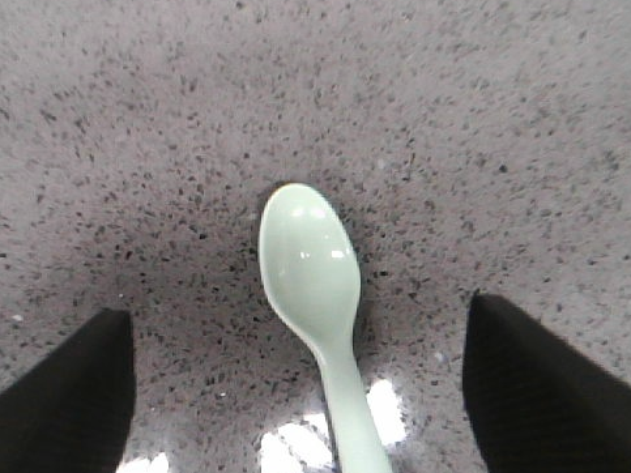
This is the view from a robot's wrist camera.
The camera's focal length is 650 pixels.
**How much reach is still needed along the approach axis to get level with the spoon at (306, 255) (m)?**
0.096 meters

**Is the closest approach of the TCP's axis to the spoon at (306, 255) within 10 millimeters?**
no

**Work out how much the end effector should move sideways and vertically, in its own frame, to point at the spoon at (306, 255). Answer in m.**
right by 0.005 meters, then down by 0.032 meters

